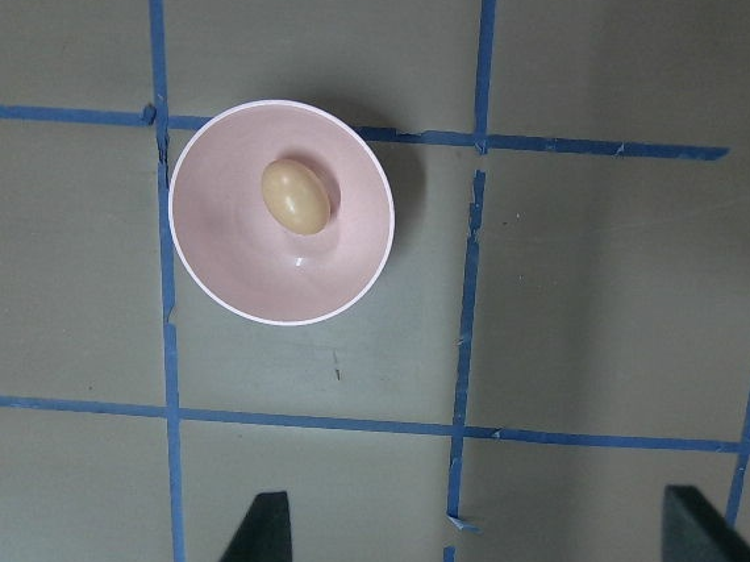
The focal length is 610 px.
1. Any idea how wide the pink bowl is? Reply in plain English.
14.5 centimeters, roughly.
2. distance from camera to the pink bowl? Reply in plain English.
Estimated at 44.6 centimeters.
